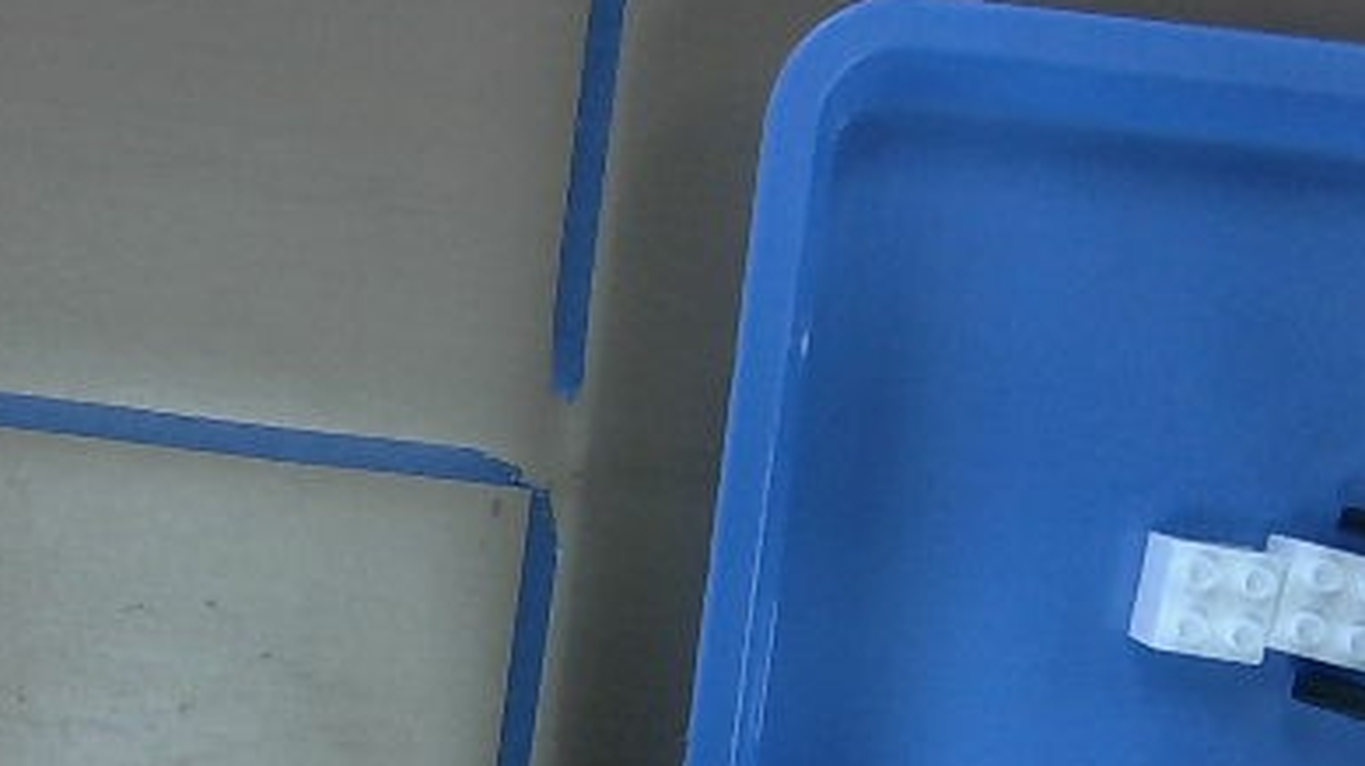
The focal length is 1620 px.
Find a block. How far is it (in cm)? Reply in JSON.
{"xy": [1205, 596], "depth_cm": 46.4}
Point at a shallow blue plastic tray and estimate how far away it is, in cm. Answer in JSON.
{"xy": [1097, 281], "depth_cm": 47.4}
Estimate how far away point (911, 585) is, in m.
0.485
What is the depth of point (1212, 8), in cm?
46.7
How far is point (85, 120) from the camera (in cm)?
47.6
